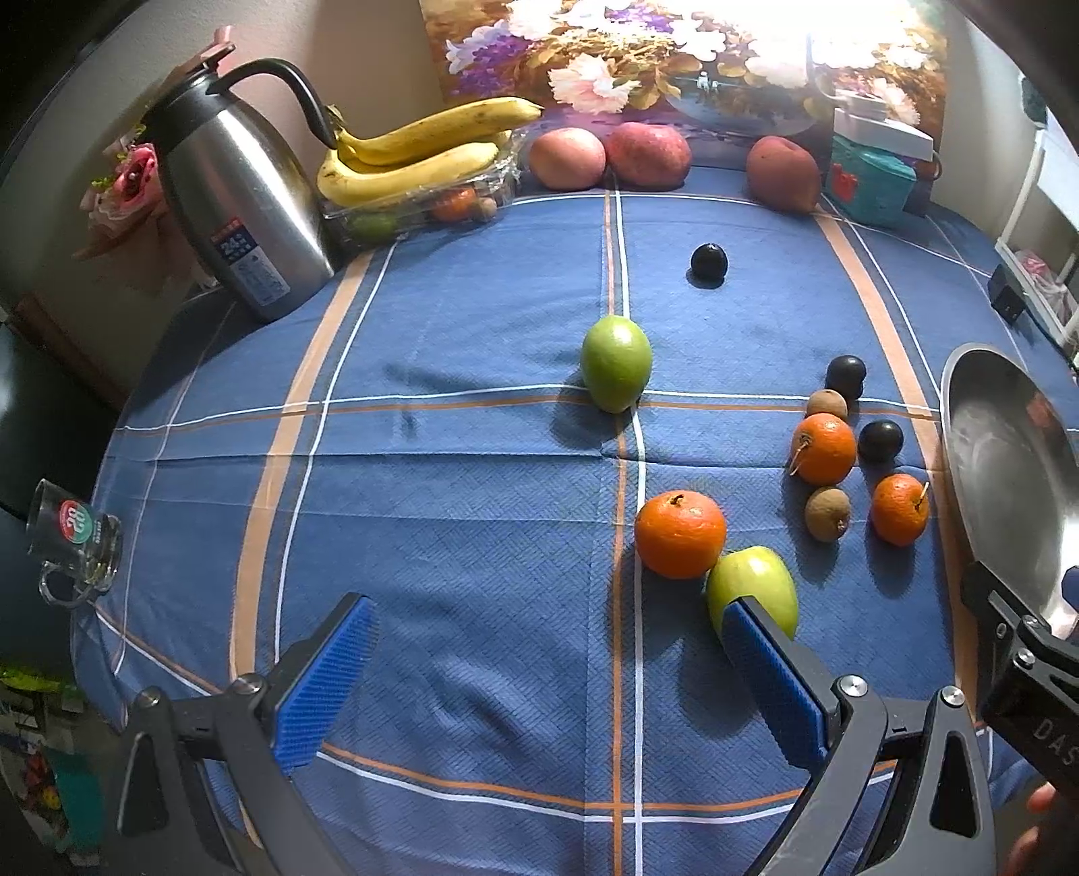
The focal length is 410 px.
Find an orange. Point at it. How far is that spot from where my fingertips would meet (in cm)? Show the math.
Where the fingertips would meet: at (545, 582), depth ≈ 13.1 cm
Orange: at (680, 527), depth ≈ 15.6 cm
Ahead = object depth − fingertip depth = 15.6 − 13.1 = 2.5 cm
Right of the fingertips ≈ 5.3 cm
Down from the fingertips ≈ -1.4 cm
Straight-line distance = √(ahead² + right² + down²) = √(2.5² + 5.3² + (-1.4)²) = 6.0 cm
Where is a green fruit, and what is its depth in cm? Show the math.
Position in the image: (616, 351)
Edge pixels: (580, 364), (651, 364)
Apparent size = 651 − 580 = 71 px
Actual size ≈ 3.6 cm
Depth = focal length × actual size / apparent size = 410 × 3.6 / 71 = 20.8 cm
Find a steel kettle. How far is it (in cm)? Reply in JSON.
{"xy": [241, 199], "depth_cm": 20.9}
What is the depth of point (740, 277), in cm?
24.8
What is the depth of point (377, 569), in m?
0.199
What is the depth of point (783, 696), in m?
0.071
